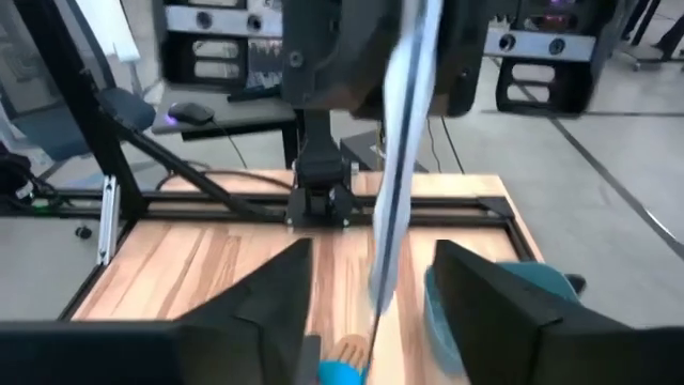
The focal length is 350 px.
Query: Pixel 517,147 vs pixel 151,242: is the first one farther from the camera?
Result: Yep.
Query: Work out how far pixel 613,258 is from the camera's viewpoint. I need it in feet.
Result: 5.8 feet.
Query: Roughly how far is pixel 636,153 from pixel 517,147 in the actual scene (feet)?
Result: 2.8 feet.
Query: Check if pixel 636,153 is closer to camera than pixel 608,296.
Result: Nope.
Query: What is the Euclidean distance between pixel 613,258 and pixel 151,242 (feet)?
Result: 6.9 feet.
Query: What's the distance to pixel 112,243 from the camera position (feet)?
Result: 2.0 feet.
Query: Find the depth of pixel 591,203. I need it in feet.
Result: 6.9 feet.
